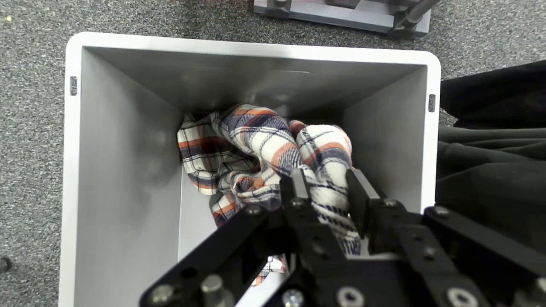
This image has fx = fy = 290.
camera depth of point column 211, row 50	12 in.
viewer distance to point column 193, row 214	28 in.
closer to viewer point column 384, row 165 vs point column 519, row 13	Point column 384, row 165.
which nearer point column 504, row 151 or point column 489, row 122	Point column 504, row 151.
point column 216, row 181 depth value	26 in.
distance from point column 489, row 122 to point column 504, row 151	9 in.
3D dist point column 193, row 214 to point column 216, row 181	5 in.
